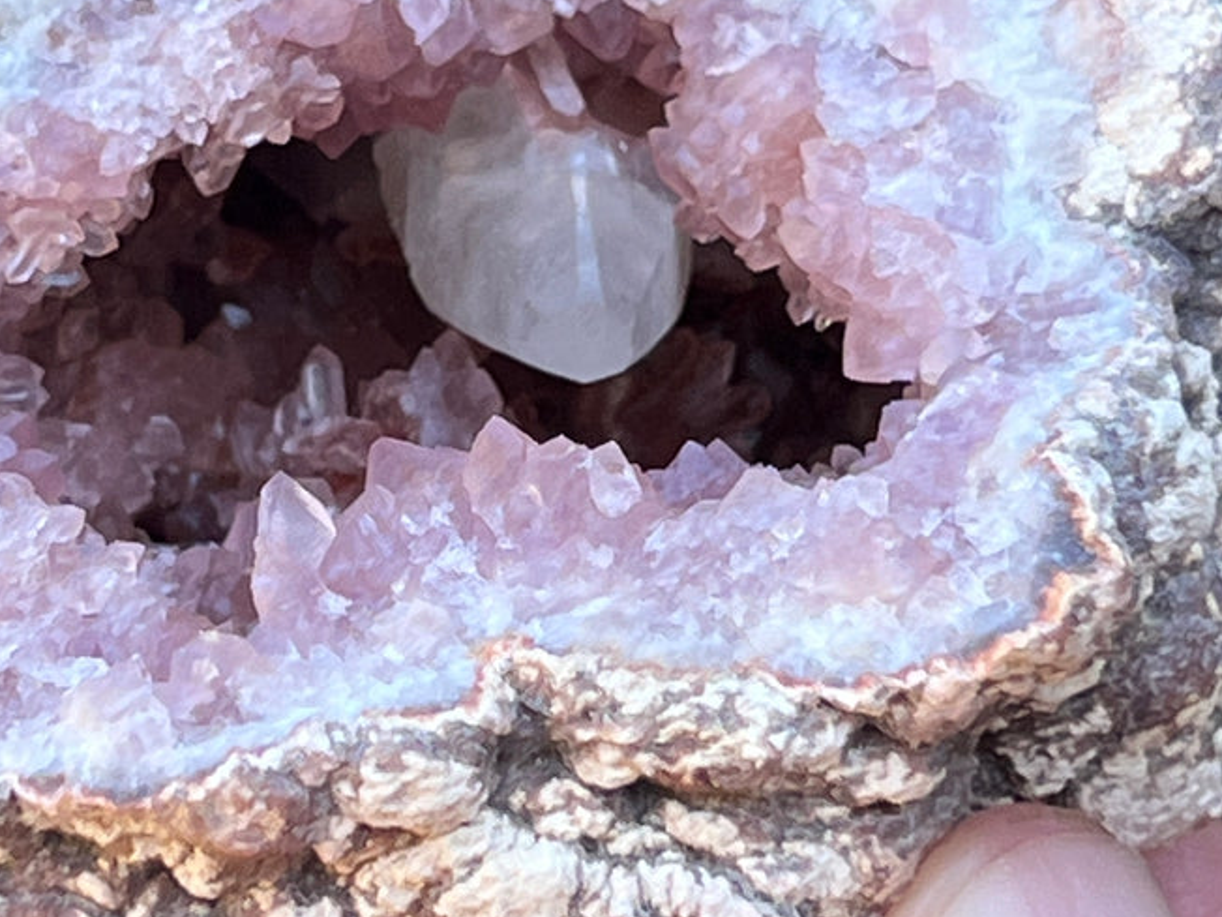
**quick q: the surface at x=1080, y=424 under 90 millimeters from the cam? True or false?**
False.

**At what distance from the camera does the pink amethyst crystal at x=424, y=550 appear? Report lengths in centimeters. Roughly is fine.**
12 centimeters.

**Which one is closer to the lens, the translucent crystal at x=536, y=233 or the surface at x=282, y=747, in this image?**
The surface at x=282, y=747.

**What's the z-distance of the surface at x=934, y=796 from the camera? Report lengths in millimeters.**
122 millimeters.

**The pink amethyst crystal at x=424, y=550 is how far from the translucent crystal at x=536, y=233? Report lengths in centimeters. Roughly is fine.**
2 centimeters.

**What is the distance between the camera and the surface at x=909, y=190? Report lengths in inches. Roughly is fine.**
5 inches.

